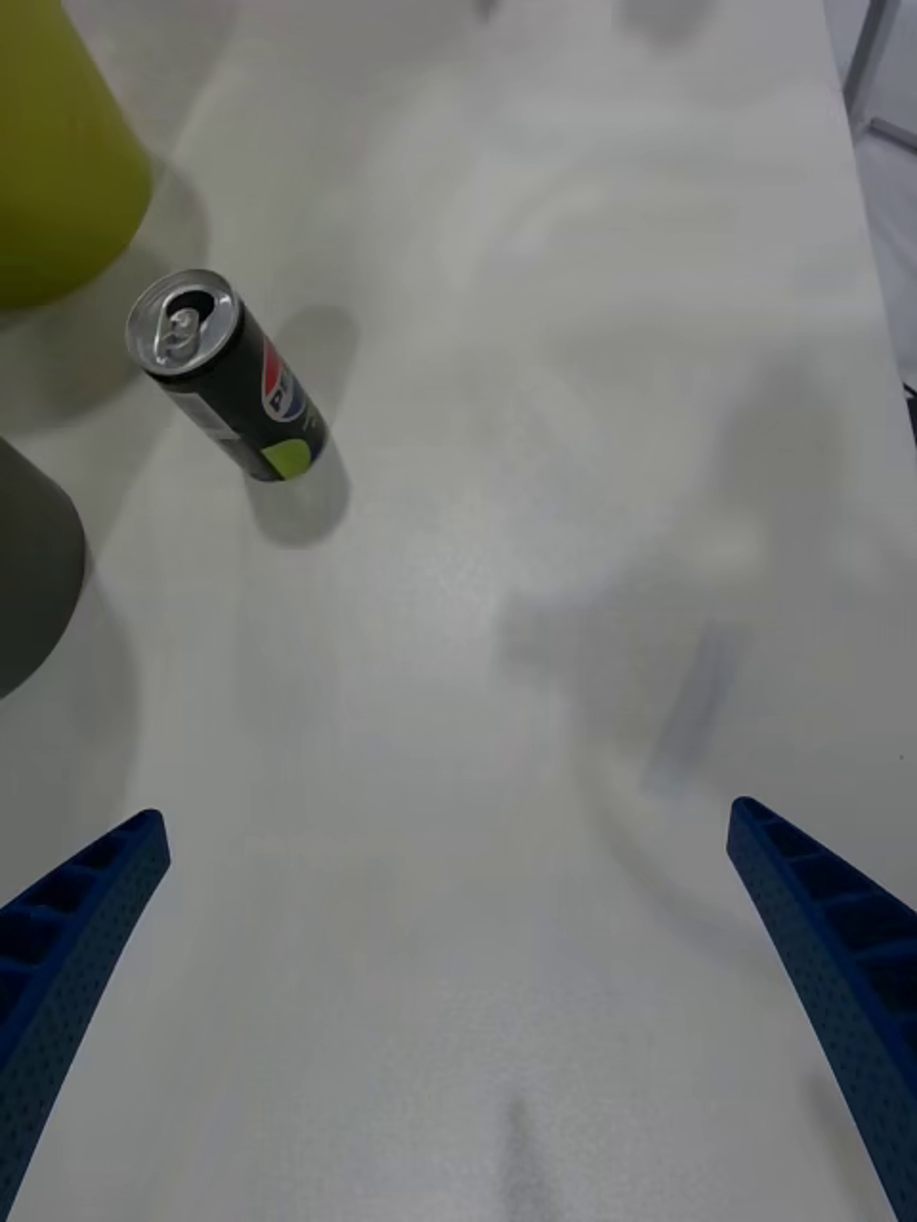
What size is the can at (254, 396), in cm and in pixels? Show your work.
Real size ≈ 11.1 cm
Edges: (148, 289), (316, 458)
Size in the image = √((316 - 148)² + (458 - 289)²) = 238 px
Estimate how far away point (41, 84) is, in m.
0.397
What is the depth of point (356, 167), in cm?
46.1
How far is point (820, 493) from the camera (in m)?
0.343
